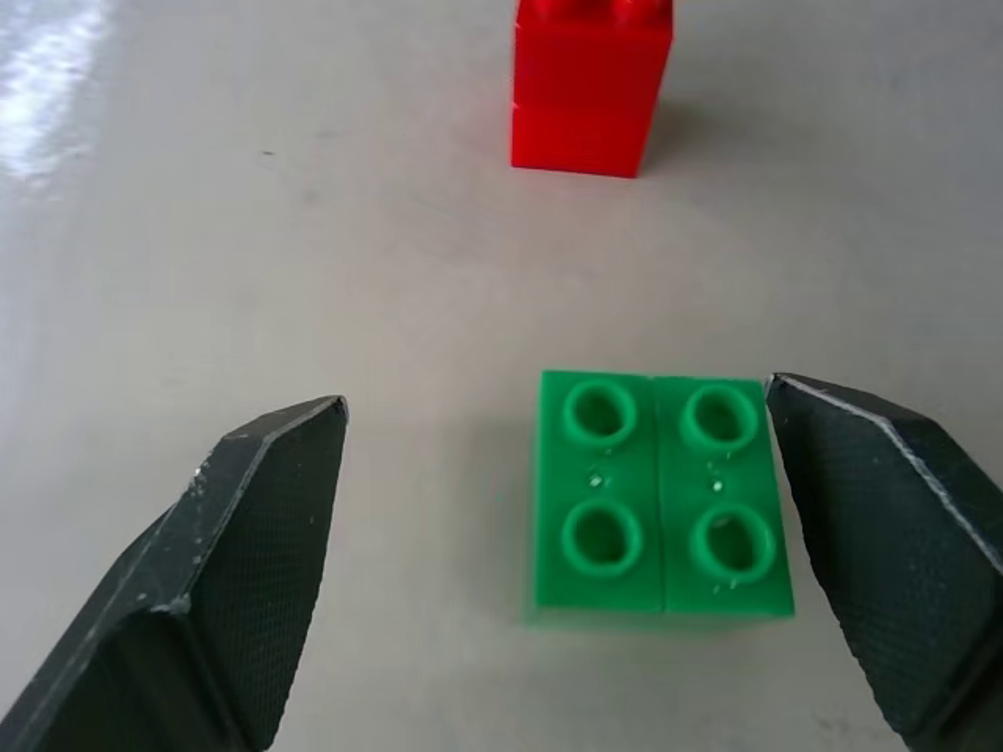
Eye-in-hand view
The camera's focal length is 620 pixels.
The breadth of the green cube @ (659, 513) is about 3.3 cm.
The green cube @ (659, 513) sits 8.4 cm from the camera.
